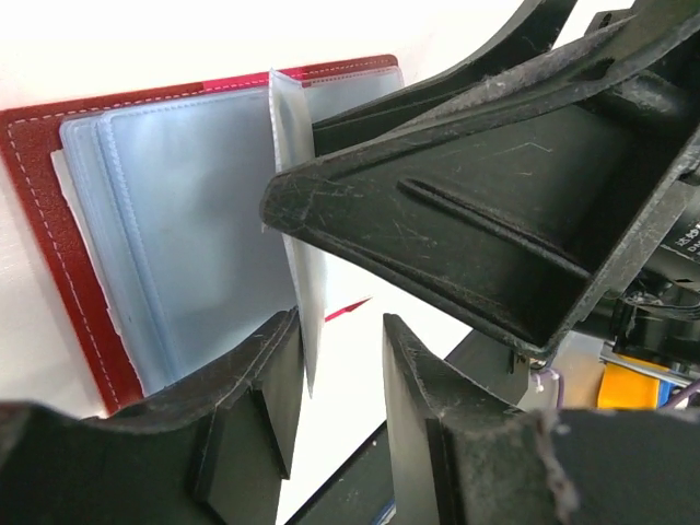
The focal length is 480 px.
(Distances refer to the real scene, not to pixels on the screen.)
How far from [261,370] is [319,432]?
0.523 ft

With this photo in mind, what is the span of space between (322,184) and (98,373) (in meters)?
0.094

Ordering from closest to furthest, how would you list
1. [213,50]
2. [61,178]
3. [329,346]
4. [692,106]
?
[692,106] < [61,178] < [213,50] < [329,346]

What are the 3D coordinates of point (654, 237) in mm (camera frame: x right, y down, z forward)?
(74, -6, 114)

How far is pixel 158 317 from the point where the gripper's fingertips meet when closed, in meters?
0.059

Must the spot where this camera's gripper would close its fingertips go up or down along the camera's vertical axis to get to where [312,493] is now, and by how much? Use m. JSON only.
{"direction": "down", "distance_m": 0.102}

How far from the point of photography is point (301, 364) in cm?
15.1

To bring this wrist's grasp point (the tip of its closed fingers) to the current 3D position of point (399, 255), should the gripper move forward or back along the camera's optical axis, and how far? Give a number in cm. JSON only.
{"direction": "back", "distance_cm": 2.7}

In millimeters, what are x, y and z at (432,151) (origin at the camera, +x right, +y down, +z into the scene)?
(20, -26, 113)

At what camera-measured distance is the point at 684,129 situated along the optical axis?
100 mm

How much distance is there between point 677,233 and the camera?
0.139m

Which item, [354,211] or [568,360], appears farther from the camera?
[568,360]

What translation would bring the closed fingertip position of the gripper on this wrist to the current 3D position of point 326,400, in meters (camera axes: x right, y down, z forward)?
(-0.009, 0.051, 0.088)

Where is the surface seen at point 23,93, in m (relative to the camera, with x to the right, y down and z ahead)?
(-0.081, -0.042, 0.118)

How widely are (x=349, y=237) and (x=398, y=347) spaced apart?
0.031 meters

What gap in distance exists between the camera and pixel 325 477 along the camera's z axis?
251 mm

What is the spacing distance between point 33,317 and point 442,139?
0.118 meters

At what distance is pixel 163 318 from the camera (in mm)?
154

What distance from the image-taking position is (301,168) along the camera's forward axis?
0.115 metres

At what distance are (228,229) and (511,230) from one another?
0.095m

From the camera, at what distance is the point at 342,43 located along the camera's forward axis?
0.192 m

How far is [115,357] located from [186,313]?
0.082 ft

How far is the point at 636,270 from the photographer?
0.402ft

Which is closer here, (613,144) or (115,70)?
(613,144)

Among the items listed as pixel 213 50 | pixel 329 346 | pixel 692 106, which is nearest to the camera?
pixel 692 106

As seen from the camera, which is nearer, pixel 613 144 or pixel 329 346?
pixel 613 144

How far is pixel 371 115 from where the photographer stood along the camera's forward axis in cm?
17.3
